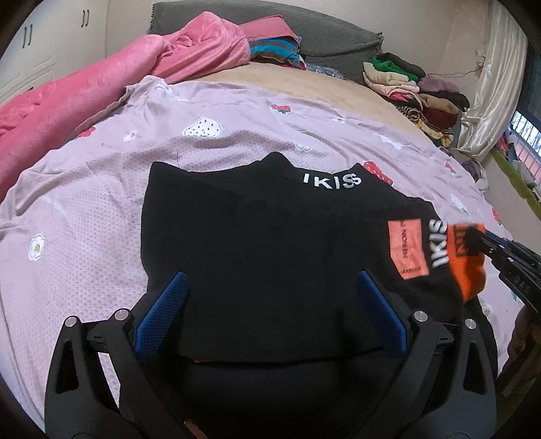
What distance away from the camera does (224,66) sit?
79.5 centimetres

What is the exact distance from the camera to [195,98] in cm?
41.1

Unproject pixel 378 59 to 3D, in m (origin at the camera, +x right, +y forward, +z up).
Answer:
(0.951, 1.252, 1.367)

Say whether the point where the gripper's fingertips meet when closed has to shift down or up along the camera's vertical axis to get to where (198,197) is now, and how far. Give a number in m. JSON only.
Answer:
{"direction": "up", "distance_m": 0.050}

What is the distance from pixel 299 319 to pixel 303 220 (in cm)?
9.6

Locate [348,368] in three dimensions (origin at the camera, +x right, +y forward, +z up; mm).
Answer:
(57, 113, -112)

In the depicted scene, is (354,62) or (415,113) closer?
(415,113)

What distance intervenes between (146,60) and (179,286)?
2.218 ft

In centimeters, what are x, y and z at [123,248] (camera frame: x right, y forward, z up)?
(-13.0, 15.0, -3.0)

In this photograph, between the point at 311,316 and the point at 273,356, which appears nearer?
the point at 273,356

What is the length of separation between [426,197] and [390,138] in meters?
0.250

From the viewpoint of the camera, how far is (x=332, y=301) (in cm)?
13.7

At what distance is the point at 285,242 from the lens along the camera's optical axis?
0.169m

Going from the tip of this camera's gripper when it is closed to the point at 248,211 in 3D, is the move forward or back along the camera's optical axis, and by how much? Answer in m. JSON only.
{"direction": "forward", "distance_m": 0.055}

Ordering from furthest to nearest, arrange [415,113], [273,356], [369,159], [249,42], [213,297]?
[415,113], [249,42], [369,159], [213,297], [273,356]

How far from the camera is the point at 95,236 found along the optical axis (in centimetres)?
14.8

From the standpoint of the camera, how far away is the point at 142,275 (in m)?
0.142

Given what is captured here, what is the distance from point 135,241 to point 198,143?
0.149 meters

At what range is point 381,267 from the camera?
0.553 feet

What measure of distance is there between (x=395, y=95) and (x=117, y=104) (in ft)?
5.498

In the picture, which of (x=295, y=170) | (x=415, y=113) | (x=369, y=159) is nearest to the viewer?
(x=295, y=170)

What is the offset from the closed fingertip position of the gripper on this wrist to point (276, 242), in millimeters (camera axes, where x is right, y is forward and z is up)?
(6, 38, 13)

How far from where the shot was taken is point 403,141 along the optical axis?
19.54 inches

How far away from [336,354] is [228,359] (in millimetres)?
71

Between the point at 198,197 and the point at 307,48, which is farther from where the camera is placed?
the point at 307,48

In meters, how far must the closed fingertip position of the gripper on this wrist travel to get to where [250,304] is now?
0.027

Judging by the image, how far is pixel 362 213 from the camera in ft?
0.726
